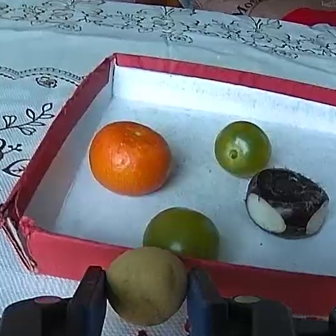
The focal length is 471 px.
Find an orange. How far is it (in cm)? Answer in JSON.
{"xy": [130, 157], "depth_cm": 23.6}
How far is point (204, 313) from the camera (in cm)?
10.8
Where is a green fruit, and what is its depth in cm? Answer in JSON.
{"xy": [242, 148], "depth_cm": 26.4}
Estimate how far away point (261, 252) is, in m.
0.226
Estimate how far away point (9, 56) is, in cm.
40.5
